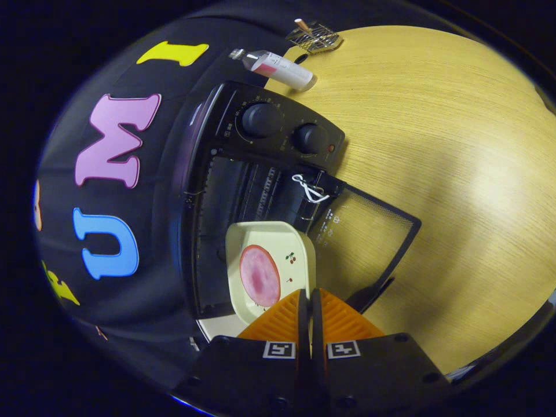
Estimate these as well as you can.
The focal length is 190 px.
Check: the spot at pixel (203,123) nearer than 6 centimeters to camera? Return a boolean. false
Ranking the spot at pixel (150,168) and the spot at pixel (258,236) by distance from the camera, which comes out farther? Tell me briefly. The spot at pixel (150,168) is the more distant one.
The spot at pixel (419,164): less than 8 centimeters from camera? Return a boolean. false
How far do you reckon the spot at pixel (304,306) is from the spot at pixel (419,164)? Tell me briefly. approx 20 centimeters
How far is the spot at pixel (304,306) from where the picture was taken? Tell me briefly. Its depth is about 11 centimeters.
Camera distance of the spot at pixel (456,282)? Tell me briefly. Estimated at 12 centimeters.
